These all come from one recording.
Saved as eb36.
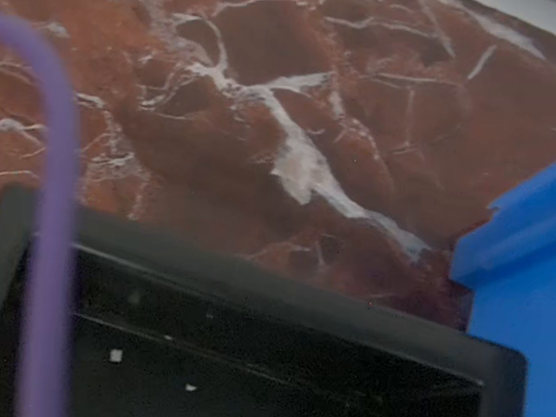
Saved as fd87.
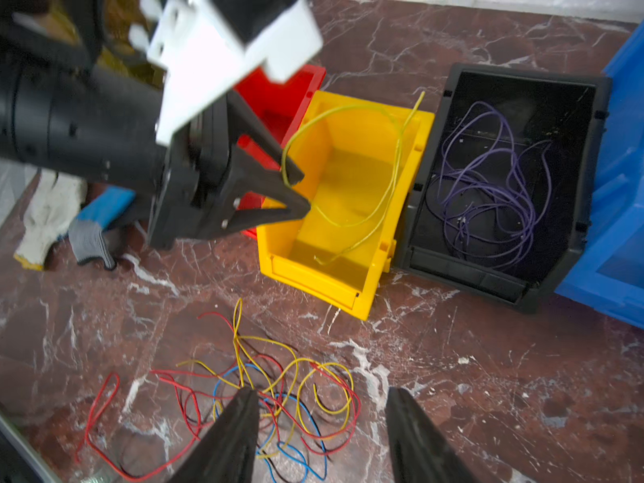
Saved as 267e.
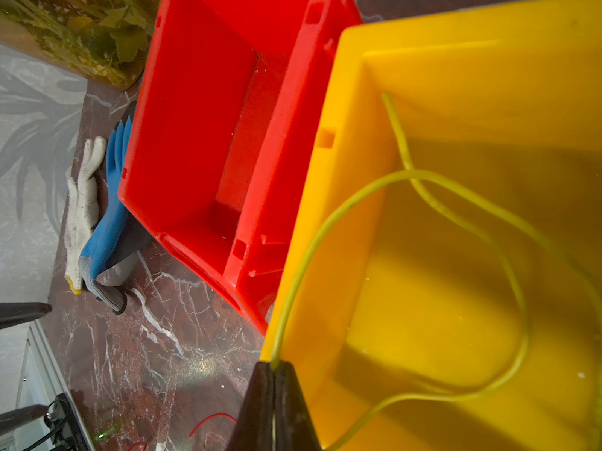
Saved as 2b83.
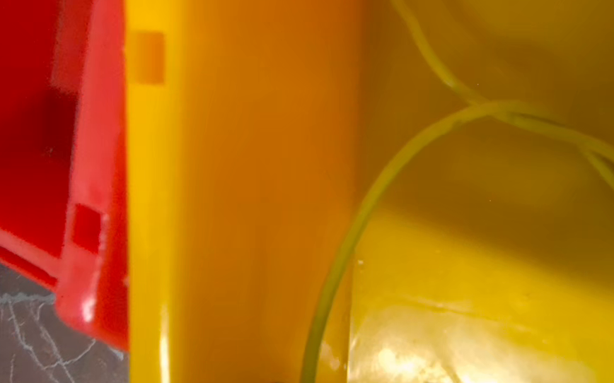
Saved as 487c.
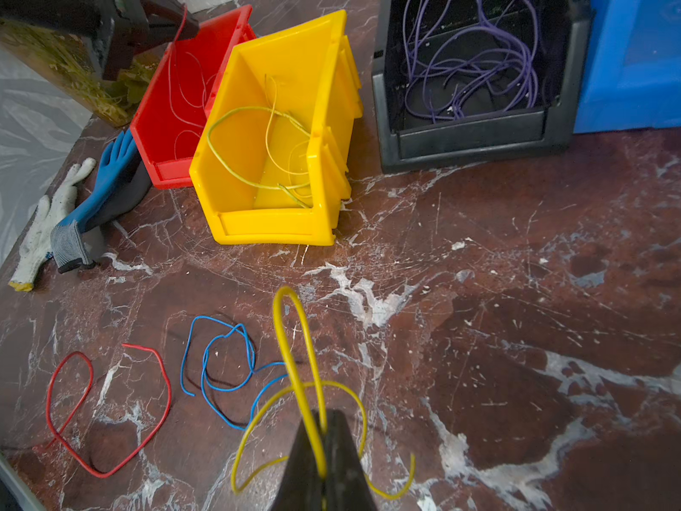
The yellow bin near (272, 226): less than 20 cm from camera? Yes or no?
No
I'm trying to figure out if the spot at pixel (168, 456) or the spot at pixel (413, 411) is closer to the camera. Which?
The spot at pixel (413, 411)
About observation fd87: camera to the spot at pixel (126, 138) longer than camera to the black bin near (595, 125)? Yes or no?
No
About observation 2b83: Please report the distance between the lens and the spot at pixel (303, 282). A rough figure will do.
11 cm
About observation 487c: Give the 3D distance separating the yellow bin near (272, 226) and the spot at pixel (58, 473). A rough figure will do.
32 cm
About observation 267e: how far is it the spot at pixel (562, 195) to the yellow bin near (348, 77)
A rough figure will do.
10 cm
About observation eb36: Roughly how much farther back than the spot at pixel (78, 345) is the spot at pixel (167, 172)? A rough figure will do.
3 cm
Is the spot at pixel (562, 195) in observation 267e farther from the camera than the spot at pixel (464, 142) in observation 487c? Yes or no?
No
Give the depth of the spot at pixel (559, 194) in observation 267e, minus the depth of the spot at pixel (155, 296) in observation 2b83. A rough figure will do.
4 cm
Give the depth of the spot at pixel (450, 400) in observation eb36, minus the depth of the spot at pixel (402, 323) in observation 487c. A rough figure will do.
-7 cm
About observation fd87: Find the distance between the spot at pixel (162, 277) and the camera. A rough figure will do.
35 cm
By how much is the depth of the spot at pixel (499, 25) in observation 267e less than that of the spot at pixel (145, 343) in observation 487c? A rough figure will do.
21 cm
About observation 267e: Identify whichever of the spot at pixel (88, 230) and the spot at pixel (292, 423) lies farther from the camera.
The spot at pixel (88, 230)
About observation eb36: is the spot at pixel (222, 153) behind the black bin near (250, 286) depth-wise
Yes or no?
Yes
